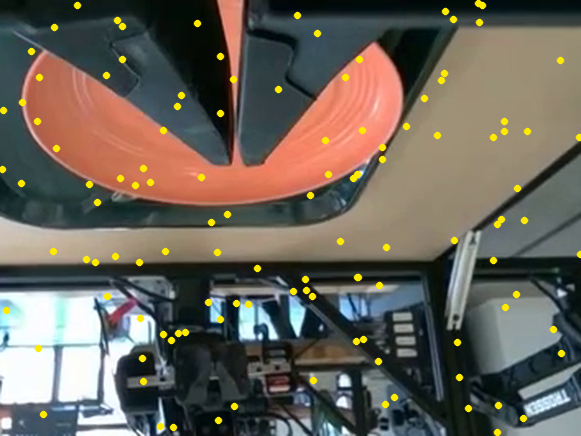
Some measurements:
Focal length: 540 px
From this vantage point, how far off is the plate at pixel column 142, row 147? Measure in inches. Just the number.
16.6
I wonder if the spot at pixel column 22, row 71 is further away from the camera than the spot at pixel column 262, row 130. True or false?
True.
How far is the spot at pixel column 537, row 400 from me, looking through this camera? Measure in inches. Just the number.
32.5
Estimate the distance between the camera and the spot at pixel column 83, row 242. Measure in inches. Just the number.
25.9
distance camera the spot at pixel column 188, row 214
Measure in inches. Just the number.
22.4
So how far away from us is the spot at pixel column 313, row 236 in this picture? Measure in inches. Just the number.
27.6
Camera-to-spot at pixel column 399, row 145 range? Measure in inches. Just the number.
19.5
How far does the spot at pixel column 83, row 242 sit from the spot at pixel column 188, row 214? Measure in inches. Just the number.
6.9
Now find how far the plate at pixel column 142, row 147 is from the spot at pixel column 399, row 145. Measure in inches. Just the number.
9.0
